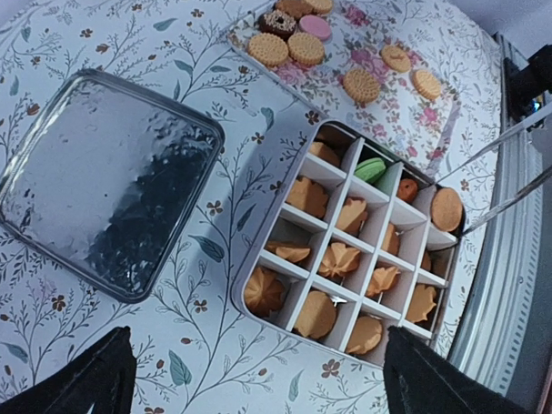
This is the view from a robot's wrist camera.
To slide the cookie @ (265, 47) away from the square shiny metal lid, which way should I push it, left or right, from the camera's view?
Right
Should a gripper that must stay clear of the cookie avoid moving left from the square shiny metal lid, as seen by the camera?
No
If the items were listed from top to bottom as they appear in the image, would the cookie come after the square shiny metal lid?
No
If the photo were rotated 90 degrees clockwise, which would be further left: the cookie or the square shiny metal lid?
The square shiny metal lid
